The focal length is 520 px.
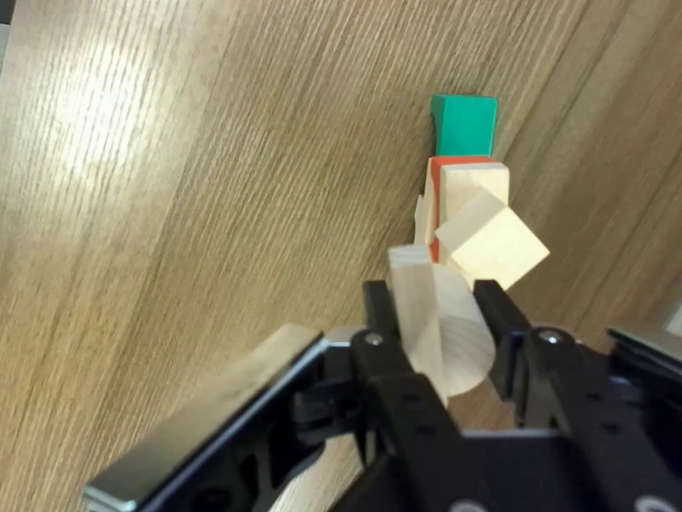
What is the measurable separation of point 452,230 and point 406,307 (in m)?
0.090

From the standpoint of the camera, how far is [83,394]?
0.362m

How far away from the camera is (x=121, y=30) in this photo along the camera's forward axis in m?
0.288

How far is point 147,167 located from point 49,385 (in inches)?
6.63

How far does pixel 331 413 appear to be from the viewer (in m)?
0.123

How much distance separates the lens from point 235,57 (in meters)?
0.297

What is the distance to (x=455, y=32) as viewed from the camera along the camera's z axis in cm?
30.1

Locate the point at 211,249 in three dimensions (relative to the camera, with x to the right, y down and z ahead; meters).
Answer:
(-0.083, -0.004, 0.334)

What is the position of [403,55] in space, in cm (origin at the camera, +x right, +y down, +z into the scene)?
(3.7, -11.7, 30.3)

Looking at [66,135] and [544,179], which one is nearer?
[66,135]

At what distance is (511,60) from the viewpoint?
30.8 centimetres

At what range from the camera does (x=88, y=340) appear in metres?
0.348

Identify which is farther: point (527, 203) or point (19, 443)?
point (19, 443)

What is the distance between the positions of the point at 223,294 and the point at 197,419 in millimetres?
251

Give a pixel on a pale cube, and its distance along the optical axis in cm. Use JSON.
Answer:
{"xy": [501, 246], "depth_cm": 21.4}

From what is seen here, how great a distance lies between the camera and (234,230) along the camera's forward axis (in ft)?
1.085

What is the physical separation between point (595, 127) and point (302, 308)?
22.0 cm
